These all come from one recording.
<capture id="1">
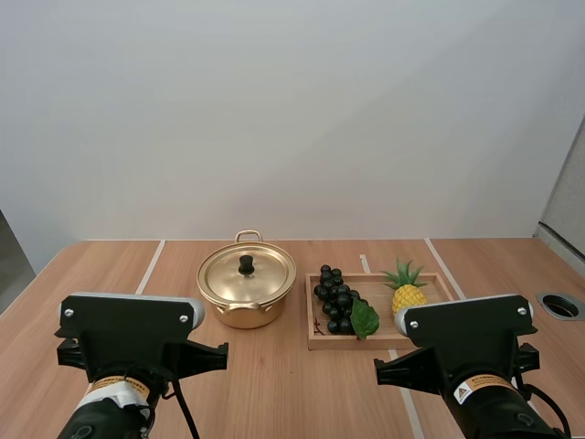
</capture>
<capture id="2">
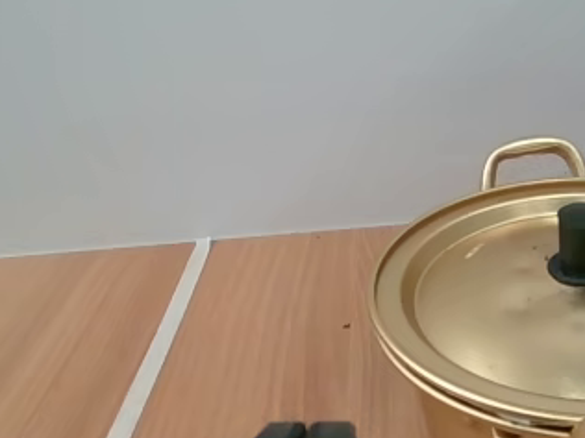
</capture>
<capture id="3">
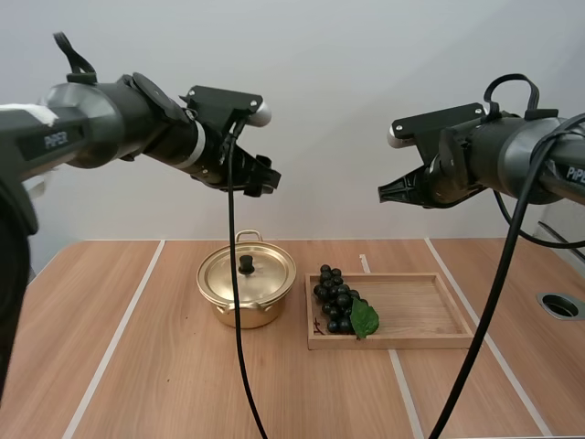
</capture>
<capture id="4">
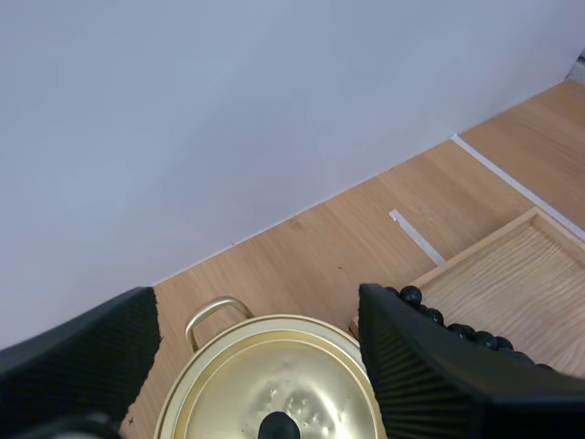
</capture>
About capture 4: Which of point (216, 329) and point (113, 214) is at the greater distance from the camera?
Point (216, 329)
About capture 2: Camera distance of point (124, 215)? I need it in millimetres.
Around 523 millimeters
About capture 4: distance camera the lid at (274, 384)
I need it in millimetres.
Around 260 millimeters
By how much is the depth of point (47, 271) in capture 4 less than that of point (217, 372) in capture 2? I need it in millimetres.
83 millimeters
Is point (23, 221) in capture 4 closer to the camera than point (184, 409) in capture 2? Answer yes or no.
Yes
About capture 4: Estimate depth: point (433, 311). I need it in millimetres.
Around 318 millimeters
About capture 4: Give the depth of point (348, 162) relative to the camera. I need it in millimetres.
Around 424 millimeters
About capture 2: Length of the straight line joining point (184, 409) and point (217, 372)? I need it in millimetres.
Around 30 millimeters
